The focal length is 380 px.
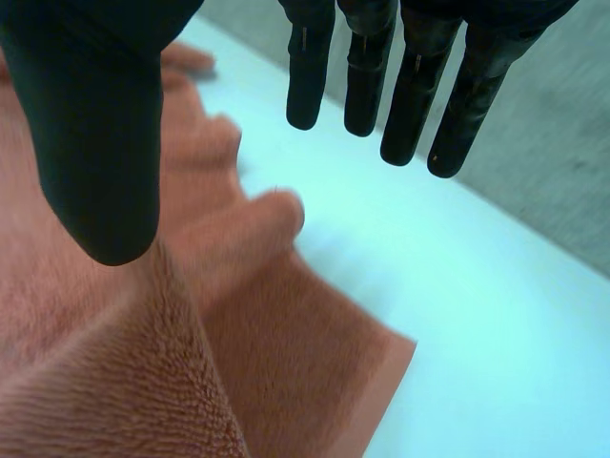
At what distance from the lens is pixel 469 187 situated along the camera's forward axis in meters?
0.58

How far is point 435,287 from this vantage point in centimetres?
39.4

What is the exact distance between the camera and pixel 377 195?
47.9 cm

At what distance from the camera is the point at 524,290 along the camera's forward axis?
1.446ft

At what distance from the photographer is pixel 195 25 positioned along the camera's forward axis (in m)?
0.68

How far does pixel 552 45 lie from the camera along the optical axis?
471mm

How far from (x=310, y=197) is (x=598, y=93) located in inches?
15.29

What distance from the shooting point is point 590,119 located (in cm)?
47.9

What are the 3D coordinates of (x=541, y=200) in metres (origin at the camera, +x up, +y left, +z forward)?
(0.036, -0.349, 0.540)

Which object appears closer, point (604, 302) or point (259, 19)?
point (604, 302)

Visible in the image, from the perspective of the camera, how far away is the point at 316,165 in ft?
1.55

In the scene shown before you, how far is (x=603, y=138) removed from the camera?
1.573 feet

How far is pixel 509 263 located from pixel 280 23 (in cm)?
52.6

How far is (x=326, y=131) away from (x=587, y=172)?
358 millimetres

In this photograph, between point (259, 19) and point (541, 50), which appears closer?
point (541, 50)

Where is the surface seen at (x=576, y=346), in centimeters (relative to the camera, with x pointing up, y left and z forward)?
(-12.8, -29.0, 39.3)

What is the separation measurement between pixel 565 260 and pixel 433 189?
0.21 meters

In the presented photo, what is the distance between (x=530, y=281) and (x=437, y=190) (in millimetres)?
170

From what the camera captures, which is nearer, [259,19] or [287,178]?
[287,178]

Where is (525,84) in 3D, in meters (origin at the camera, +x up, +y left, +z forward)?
(0.190, -0.301, 0.500)

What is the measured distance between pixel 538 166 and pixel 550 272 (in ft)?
0.49
